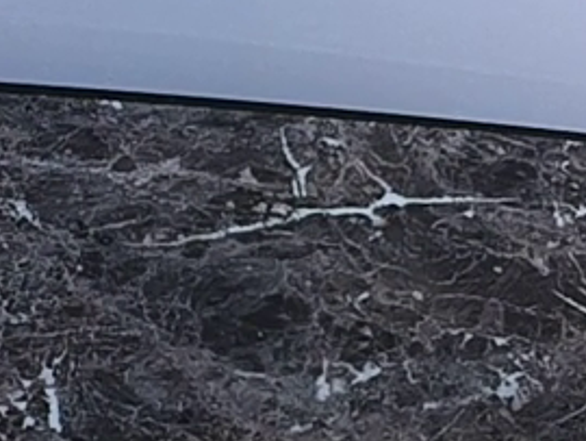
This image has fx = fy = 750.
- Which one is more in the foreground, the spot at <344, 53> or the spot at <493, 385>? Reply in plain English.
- Looking at the spot at <344, 53> and the spot at <493, 385>, the camera sits closer to the spot at <493, 385>.
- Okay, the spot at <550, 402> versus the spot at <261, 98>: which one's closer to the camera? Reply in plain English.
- In this photo, of the spot at <550, 402> and the spot at <261, 98>, the one closer to the camera is the spot at <550, 402>.
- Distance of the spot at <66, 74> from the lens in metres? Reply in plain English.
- The depth at the spot at <66, 74> is 0.557 m.
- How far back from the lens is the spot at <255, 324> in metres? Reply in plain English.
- The photo places the spot at <255, 324> at a depth of 0.432 m.
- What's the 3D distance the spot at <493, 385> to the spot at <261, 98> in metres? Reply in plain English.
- The direct distance between the spot at <493, 385> and the spot at <261, 98> works out to 0.297 m.
